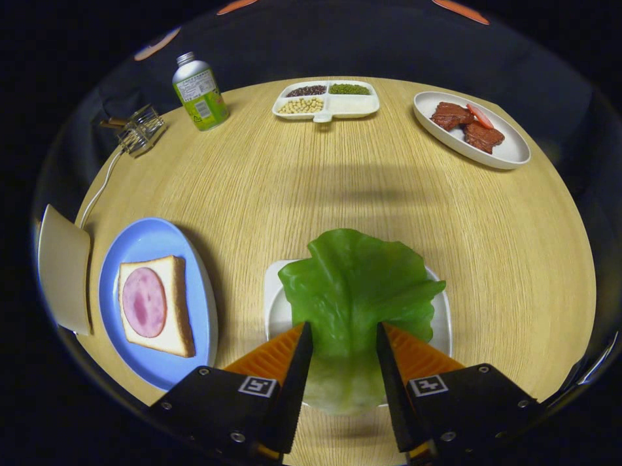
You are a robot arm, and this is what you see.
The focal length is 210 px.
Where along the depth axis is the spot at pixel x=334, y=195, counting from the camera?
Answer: Estimated at 20.6 cm.
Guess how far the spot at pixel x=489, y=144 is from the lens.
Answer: The spot at pixel x=489, y=144 sits about 19.0 cm away.
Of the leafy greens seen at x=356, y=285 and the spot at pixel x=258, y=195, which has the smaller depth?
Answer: The leafy greens seen at x=356, y=285, I think.
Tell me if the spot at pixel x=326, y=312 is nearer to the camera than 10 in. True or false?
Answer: true
